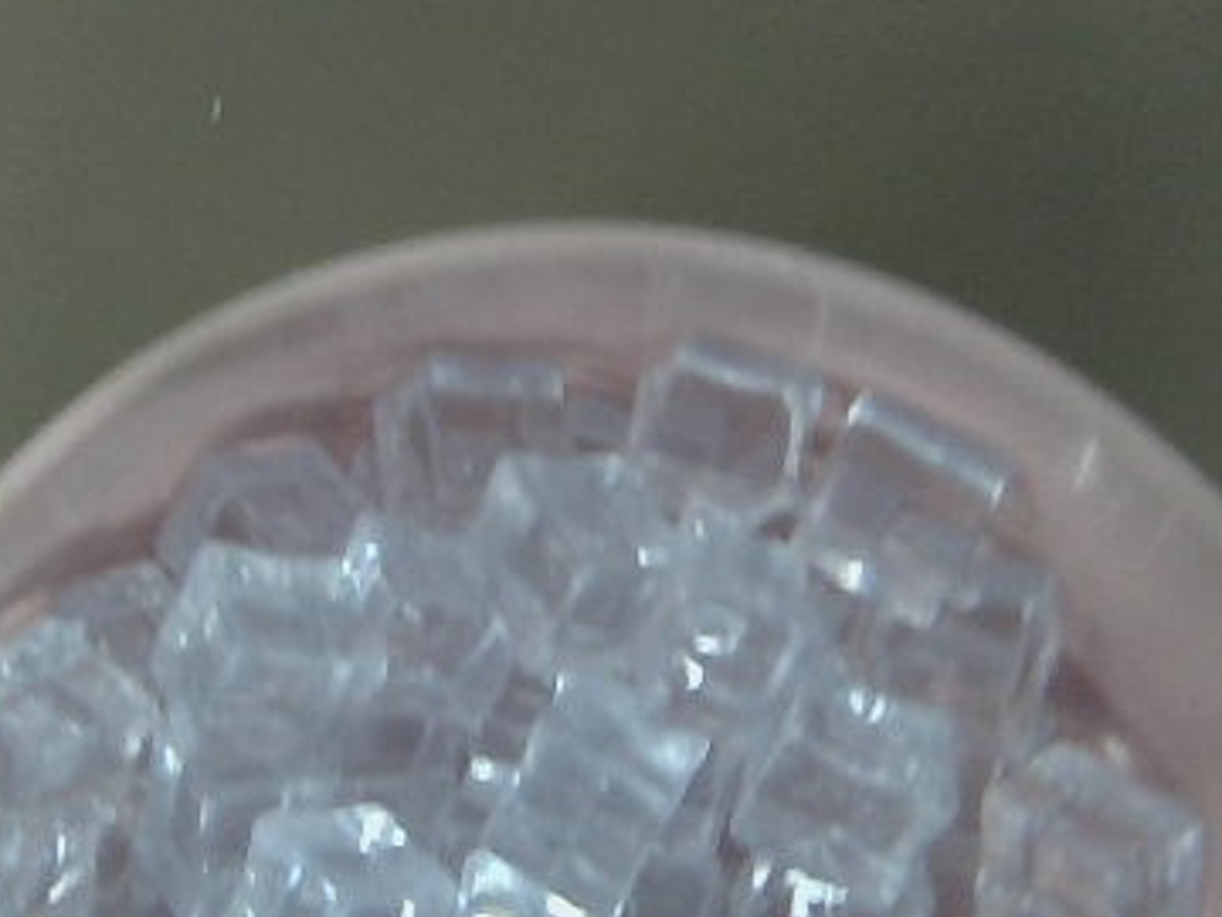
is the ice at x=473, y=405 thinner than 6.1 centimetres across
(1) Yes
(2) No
1
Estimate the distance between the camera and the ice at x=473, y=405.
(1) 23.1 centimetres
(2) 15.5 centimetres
1
